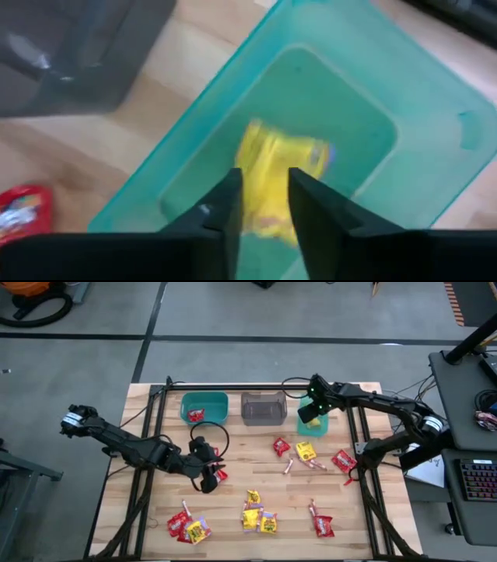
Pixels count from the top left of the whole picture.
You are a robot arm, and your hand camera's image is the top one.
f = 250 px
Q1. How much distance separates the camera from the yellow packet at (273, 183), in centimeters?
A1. 14.8cm

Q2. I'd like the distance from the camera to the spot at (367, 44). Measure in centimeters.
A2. 18.5cm

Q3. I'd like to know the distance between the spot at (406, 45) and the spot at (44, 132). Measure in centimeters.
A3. 28.1cm

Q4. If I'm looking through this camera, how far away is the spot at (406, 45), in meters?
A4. 0.183m

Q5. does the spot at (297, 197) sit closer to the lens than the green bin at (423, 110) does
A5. Yes

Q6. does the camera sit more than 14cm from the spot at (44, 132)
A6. Yes

